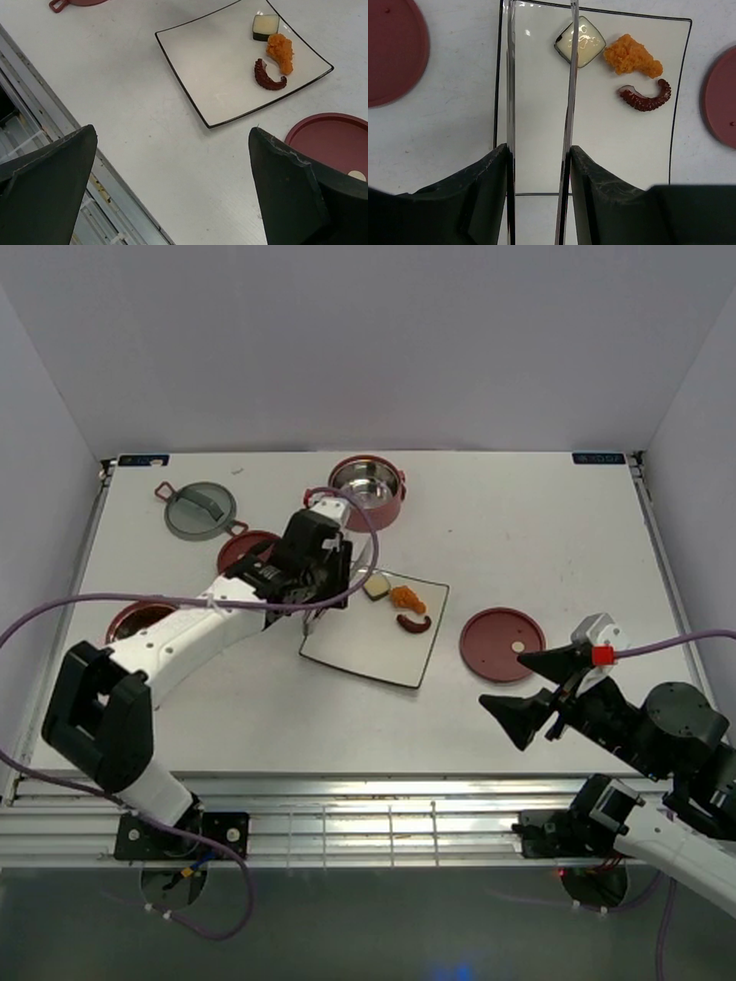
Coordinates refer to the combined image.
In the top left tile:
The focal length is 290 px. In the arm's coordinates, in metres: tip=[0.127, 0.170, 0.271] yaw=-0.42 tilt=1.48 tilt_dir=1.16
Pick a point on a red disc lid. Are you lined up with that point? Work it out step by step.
Red disc lid: pixel (344, 149)
Going straight down, the gripper lands at: (205, 229)
Offset right in the image ≈ 0.191 m
Offset up in the image ≈ 0.095 m
Image right, in the arm's axes = (cos(yaw), sin(yaw)) = (cos(-0.42), sin(-0.42)) = (0.913, -0.408)
Image up, in the arm's axes = (-sin(yaw), cos(yaw)) = (0.408, 0.913)
Move = offset right × image right + offset up × image up = 0.191 × (0.913, -0.408) + 0.095 × (0.408, 0.913) = (0.213, 0.009) m
Goal = tip + move = (0.127, 0.170) + (0.213, 0.009) = (0.340, 0.179) m
Length of the move = √(0.213² + 0.009²) = 0.213 m
Lined up (within 0.02 m)? 0.213 ≥ 0.02, so no
